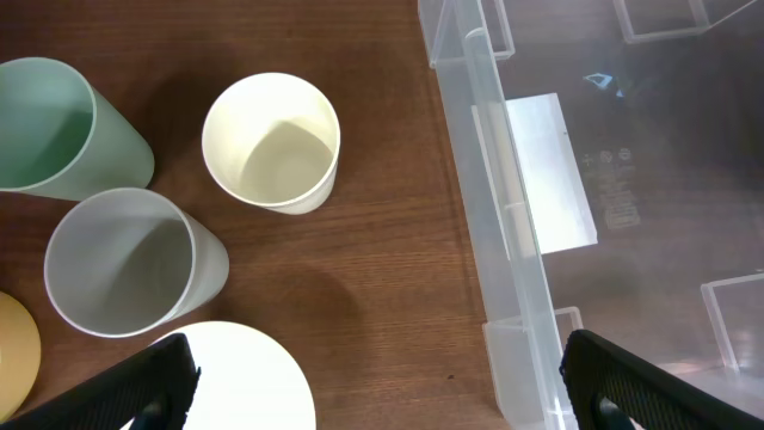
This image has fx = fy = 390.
the mint cup at (x=54, y=154) along-axis distance ahead of gripper: 7.3 inches.
the mint cup at (x=54, y=154) left or right of hand: Left.
